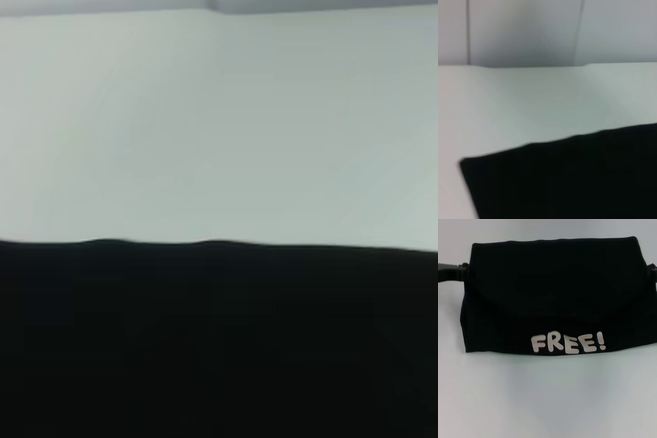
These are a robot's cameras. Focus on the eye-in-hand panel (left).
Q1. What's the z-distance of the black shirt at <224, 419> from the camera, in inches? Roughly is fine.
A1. I'd estimate 16 in.

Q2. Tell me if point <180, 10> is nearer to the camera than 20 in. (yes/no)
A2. no

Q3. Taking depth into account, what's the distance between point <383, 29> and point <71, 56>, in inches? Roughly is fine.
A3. It's about 11 in.

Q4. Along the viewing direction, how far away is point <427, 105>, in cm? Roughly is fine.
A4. That's 66 cm.

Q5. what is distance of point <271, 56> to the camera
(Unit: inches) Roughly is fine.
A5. 31 in.

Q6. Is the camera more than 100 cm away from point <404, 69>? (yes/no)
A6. no

